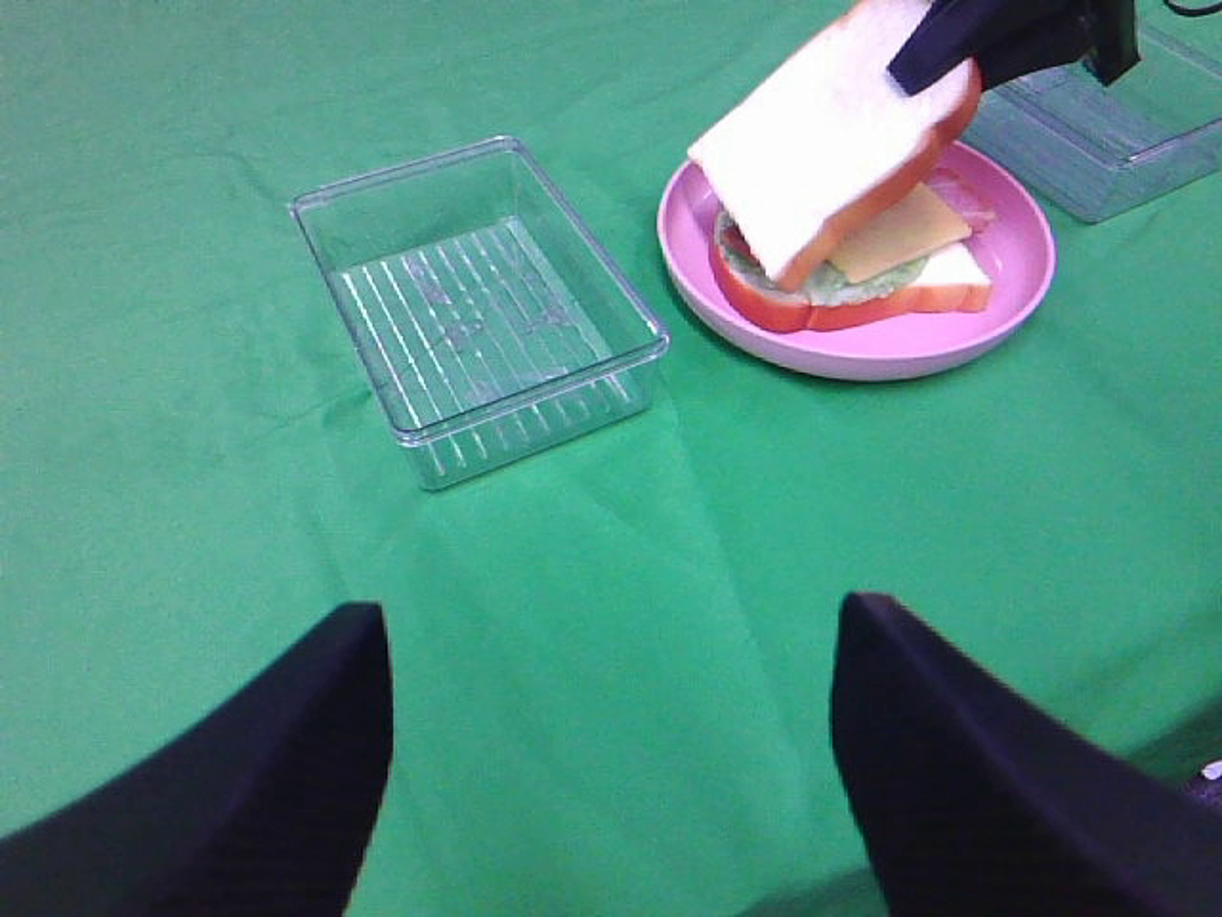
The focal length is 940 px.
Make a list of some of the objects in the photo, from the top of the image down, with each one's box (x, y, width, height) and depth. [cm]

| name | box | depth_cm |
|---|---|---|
| sandwich | [687, 0, 302, 331] | 45.0 |
| clear plastic basket | [964, 2, 258, 222] | 53.6 |
| clear plastic basket | [290, 138, 378, 351] | 50.9 |
| pink plate | [657, 143, 399, 237] | 51.8 |
| cheese slice | [829, 183, 143, 100] | 51.4 |

